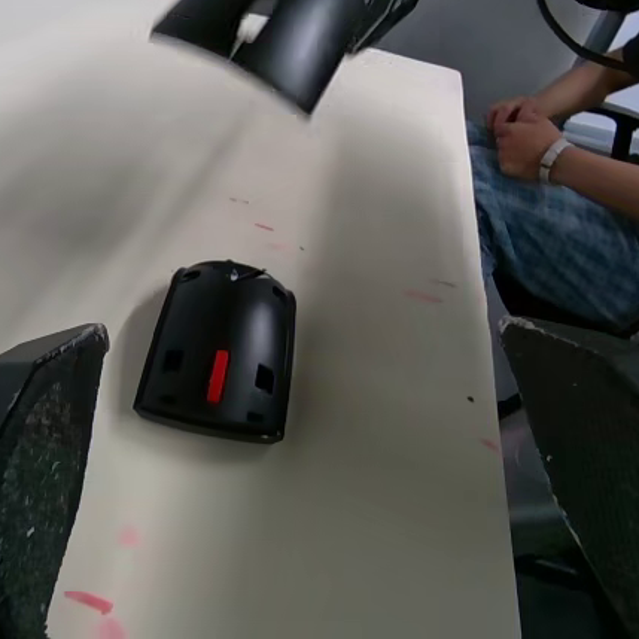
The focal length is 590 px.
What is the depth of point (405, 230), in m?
0.376
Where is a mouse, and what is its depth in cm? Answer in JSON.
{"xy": [216, 371], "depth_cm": 21.6}
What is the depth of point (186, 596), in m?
0.175
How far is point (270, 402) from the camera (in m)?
0.220
